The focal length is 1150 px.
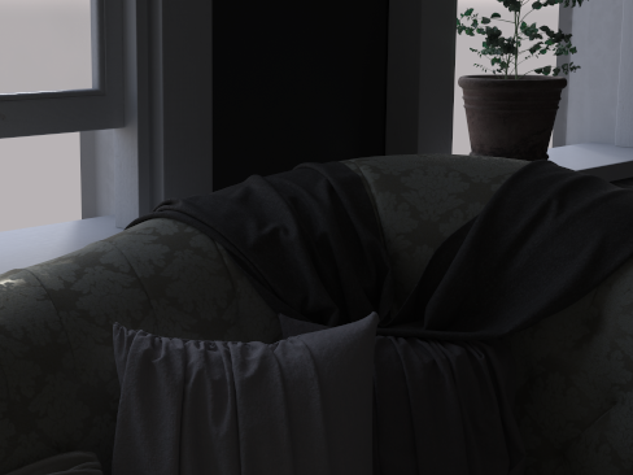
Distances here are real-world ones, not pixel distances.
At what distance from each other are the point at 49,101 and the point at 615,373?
145 cm

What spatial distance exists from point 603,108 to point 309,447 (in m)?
3.50

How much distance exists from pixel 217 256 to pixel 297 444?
20.6 inches

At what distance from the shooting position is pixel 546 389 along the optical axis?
2.57 meters

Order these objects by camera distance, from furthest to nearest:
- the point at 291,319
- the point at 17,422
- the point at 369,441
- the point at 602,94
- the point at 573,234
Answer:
the point at 602,94 > the point at 573,234 > the point at 291,319 > the point at 369,441 > the point at 17,422

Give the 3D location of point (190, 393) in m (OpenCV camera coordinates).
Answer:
(-0.23, 0.29, 2.09)

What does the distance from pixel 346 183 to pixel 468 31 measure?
170cm

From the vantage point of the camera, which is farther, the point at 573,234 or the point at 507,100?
the point at 507,100

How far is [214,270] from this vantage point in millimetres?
2436

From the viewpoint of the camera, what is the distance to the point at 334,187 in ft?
8.70

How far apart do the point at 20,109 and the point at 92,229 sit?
1.41 ft

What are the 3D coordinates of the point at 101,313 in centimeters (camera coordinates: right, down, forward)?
(-42, 15, 225)

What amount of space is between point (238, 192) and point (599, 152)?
2.63m

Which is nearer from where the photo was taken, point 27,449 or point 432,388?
point 27,449

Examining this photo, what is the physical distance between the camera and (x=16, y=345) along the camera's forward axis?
6.88 ft

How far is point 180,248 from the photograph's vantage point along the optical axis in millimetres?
2444

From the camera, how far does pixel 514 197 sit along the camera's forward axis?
262 centimetres

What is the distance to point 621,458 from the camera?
8.10 feet

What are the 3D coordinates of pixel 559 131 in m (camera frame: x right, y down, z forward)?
(1.11, -0.48, 5.37)

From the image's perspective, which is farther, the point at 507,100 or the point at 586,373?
the point at 507,100

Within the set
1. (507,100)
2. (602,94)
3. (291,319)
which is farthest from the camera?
(602,94)

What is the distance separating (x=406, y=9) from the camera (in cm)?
377

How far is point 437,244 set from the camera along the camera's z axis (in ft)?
8.55
